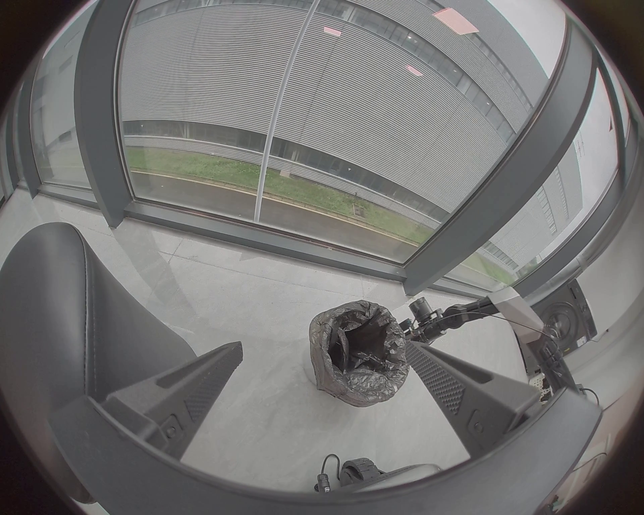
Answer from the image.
In this image, the depth of the surface at (x=338, y=284) is roughly 73.0cm.
The distance from the camera to the surface at (x=238, y=167) comes out to 51.2cm.
In this image, the depth of the surface at (x=183, y=268) is roughly 52.1cm.
From the surface at (x=238, y=167) to the surface at (x=387, y=330) it is 67.0cm.
In this image, the depth of the surface at (x=322, y=379) is roughly 30.0cm.
The nearer to the camera, of the surface at (x=447, y=213) and the surface at (x=403, y=178), is the surface at (x=403, y=178).
